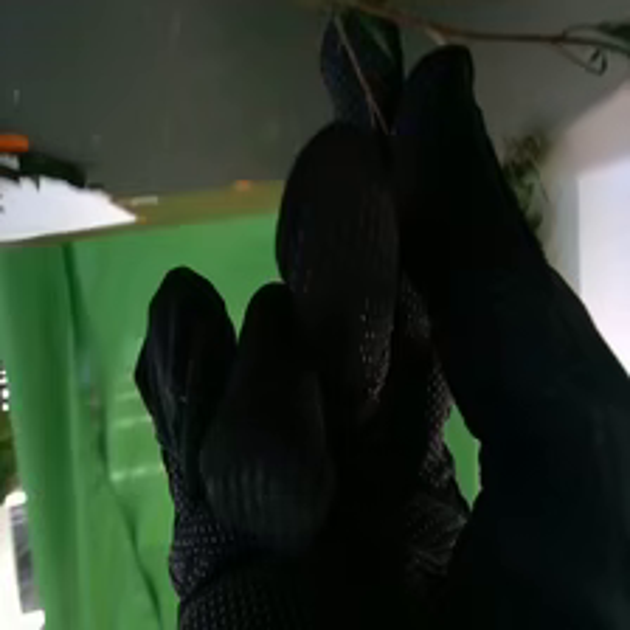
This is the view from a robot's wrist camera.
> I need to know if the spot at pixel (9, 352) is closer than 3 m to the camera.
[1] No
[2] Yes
[2] Yes
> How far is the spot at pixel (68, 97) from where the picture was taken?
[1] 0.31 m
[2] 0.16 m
[2] 0.16 m
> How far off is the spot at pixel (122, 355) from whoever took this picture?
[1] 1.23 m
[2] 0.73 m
[1] 1.23 m
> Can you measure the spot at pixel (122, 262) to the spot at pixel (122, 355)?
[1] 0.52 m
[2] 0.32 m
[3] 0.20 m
[3] 0.20 m
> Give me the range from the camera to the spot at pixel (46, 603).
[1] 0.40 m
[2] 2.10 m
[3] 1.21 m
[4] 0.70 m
[3] 1.21 m
